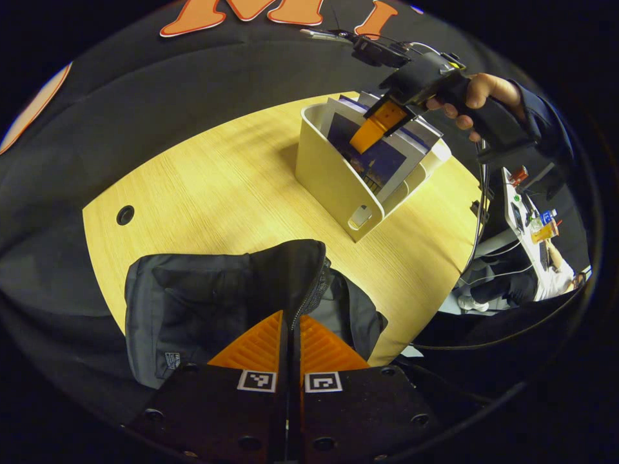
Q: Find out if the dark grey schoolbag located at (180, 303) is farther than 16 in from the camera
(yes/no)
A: No
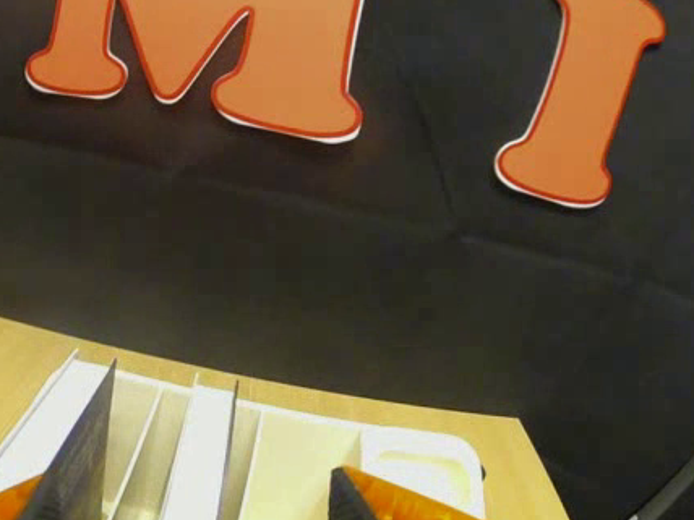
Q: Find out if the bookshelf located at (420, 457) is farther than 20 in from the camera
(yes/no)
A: No
